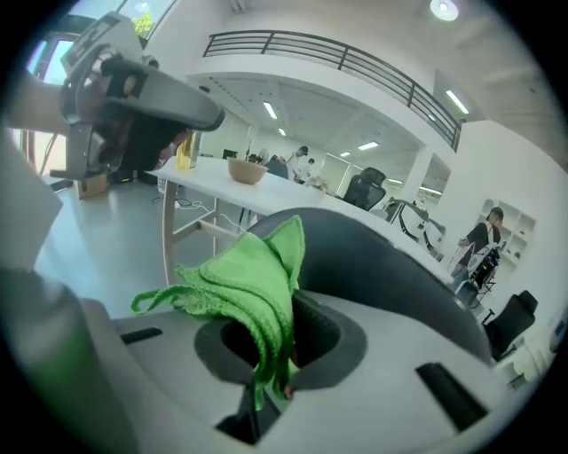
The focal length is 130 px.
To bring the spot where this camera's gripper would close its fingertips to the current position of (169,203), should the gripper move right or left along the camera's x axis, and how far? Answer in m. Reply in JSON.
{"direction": "left", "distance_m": 0.384}

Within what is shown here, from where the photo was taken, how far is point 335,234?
139 mm

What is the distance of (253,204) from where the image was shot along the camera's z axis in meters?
0.224

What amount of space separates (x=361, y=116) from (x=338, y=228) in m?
3.446

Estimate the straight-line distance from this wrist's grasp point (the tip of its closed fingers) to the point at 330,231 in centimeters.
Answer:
8.3

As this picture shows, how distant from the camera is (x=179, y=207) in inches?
54.02

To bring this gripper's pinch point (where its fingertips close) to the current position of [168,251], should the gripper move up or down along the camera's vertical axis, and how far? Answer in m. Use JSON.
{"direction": "down", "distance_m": 0.049}

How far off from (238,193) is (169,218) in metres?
0.360

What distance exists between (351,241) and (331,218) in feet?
0.116

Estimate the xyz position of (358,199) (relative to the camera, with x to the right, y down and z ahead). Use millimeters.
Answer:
(829, -293, 1350)

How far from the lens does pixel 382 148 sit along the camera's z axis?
300.3 cm

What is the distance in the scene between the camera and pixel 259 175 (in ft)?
1.029

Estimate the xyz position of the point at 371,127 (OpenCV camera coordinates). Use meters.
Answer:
(2.018, -2.271, 2.341)

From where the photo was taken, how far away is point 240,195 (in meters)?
0.234

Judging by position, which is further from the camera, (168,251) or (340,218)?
(168,251)

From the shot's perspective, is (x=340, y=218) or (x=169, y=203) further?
(x=169, y=203)

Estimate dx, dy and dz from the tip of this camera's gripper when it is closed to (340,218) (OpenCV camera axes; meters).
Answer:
(0.071, -0.061, 0.038)

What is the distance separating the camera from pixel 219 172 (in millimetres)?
353

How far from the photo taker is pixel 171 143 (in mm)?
98

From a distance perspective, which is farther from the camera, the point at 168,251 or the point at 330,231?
the point at 168,251

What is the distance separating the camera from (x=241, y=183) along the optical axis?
0.305m

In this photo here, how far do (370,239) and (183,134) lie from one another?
214 mm

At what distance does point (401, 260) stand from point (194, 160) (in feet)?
1.382

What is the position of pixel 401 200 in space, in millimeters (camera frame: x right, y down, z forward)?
(1763, -371, 1607)

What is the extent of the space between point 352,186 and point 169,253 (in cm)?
155.4
